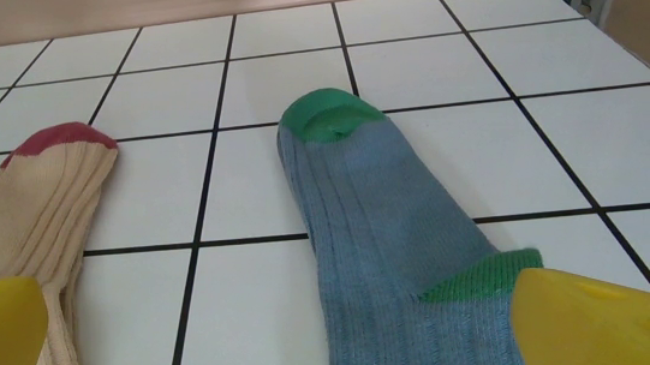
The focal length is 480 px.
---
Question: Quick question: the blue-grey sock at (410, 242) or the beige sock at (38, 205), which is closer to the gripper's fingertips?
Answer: The blue-grey sock

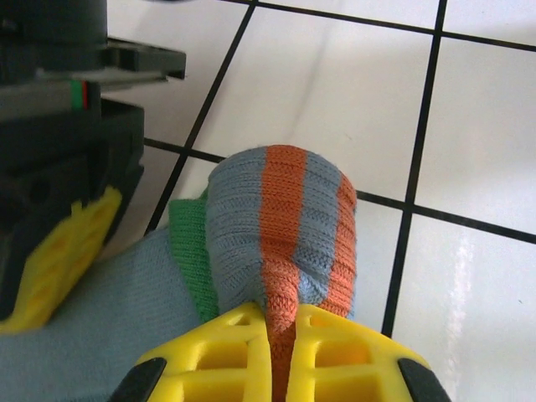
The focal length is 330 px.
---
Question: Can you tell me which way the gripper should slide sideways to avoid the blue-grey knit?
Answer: Right

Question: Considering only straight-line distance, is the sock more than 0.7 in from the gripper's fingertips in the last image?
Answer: Yes

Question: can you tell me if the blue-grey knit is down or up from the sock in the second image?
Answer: Down

